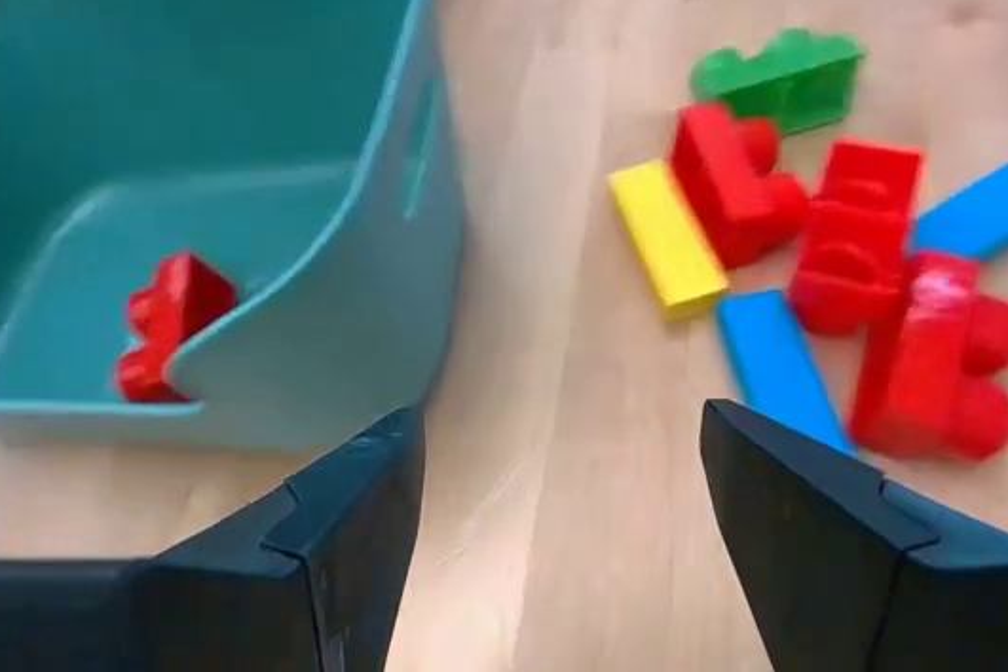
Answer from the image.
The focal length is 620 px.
Roughly how long would you say the small red block located at [748, 200] is in cm? Roughly is fine. Along its longest axis, the small red block located at [748, 200] measures 7 cm.
i wonder if the small red block located at [748, 200] is wider than 8 cm Nope.
I'm wondering whether the yellow block located at [680, 262] is less wide than 6 cm. Yep.
